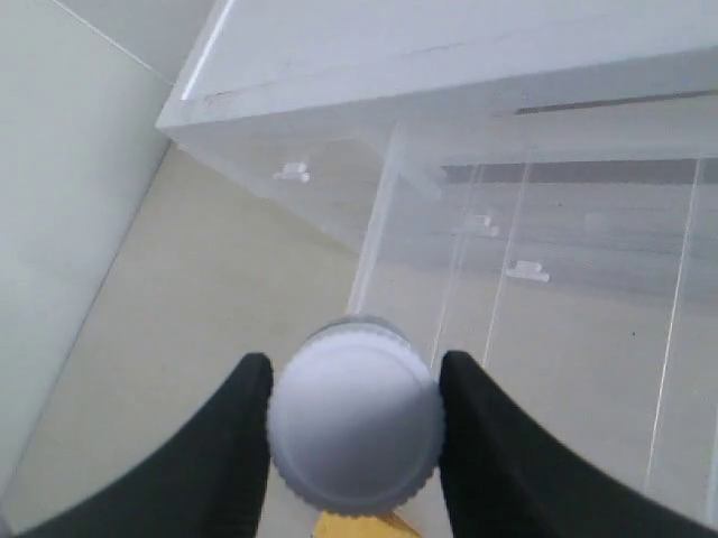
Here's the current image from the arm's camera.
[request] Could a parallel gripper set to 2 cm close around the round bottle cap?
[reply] no
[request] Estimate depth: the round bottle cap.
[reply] 10.3 cm, roughly.
